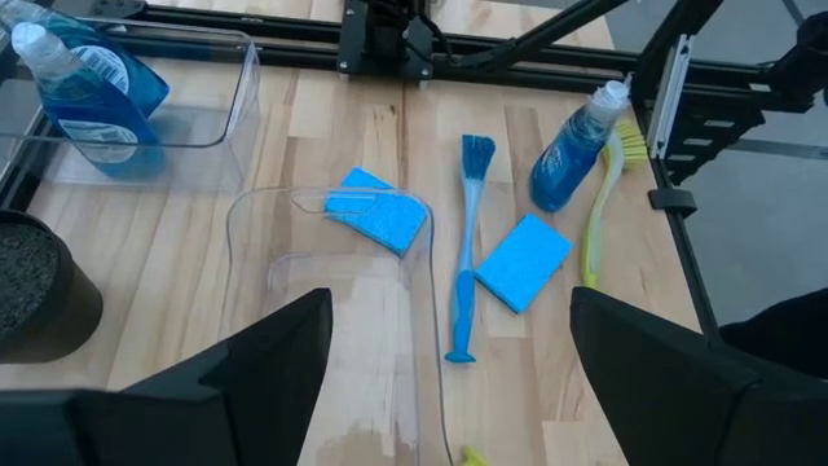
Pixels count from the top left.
Best lateral move for the gripper to clear the blue sponge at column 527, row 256: left.
On the horizontal axis of the image, the bottle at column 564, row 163 is positioned relative to the gripper on the right.
Considering only the image's vertical axis, the way the blue sponge lies from the bottle is down.
